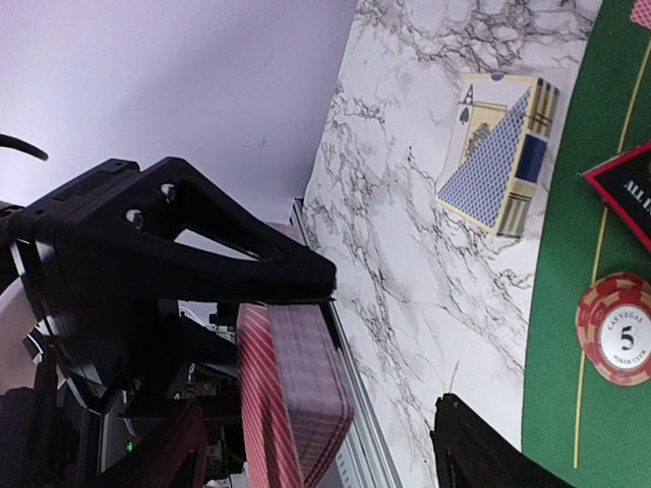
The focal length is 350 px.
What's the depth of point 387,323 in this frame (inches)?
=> 12.4
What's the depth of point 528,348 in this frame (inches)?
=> 6.4
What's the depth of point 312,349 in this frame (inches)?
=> 3.4
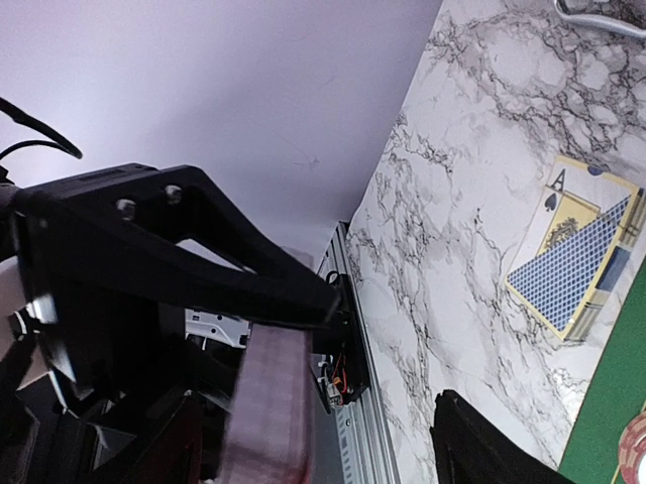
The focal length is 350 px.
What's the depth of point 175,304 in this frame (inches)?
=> 3.2
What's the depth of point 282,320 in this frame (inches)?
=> 3.3
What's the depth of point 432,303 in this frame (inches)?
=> 12.2
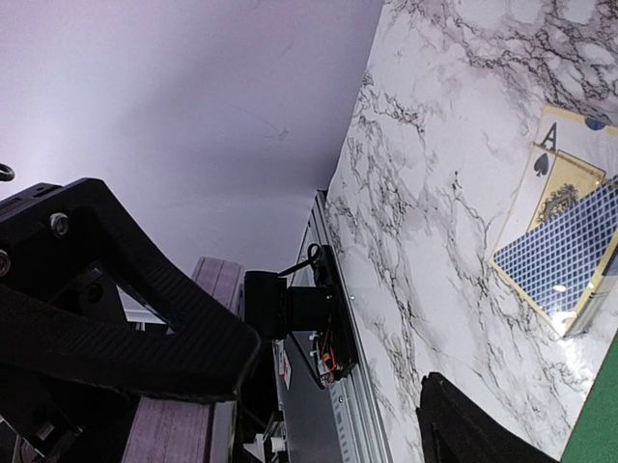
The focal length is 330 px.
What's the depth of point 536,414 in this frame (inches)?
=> 5.0
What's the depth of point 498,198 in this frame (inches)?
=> 7.2
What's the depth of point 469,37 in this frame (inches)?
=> 7.9
